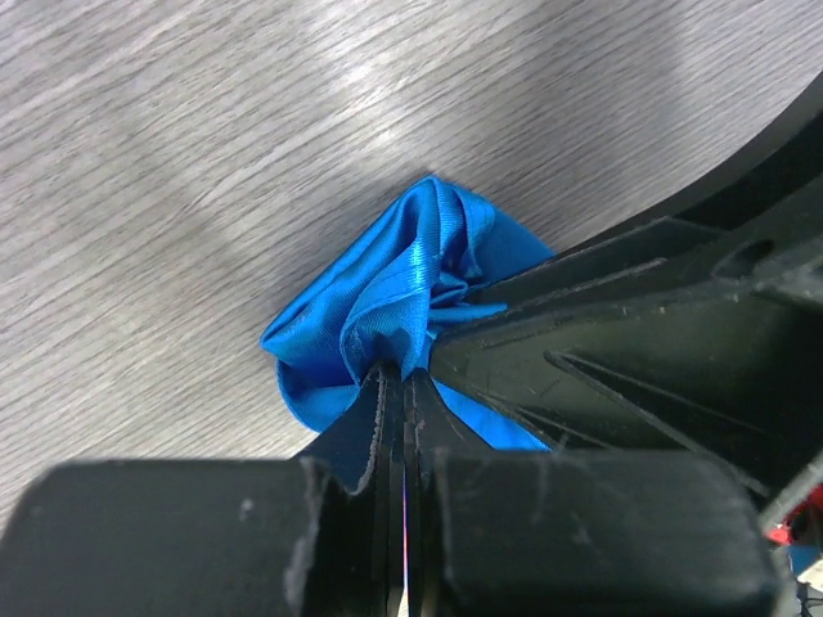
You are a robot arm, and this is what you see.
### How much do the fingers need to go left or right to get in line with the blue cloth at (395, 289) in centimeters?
0.1 cm to the left

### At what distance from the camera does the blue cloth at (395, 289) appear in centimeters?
About 12.7 cm

